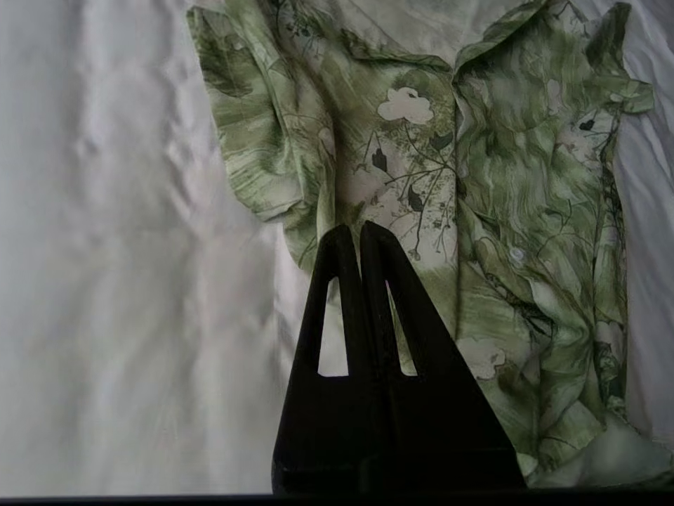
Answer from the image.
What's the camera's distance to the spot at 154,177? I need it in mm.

about 320 millimeters

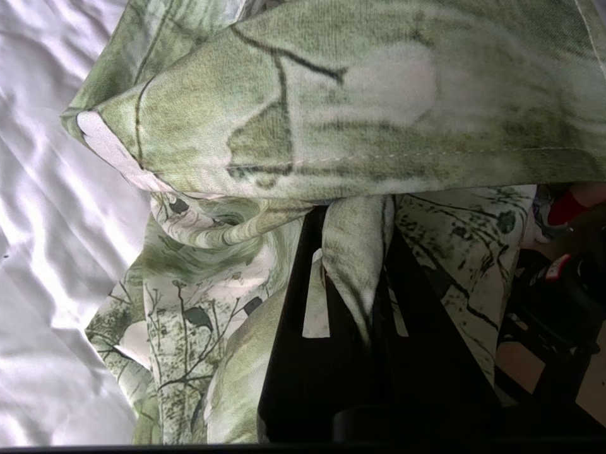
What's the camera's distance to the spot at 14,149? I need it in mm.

about 364 millimeters

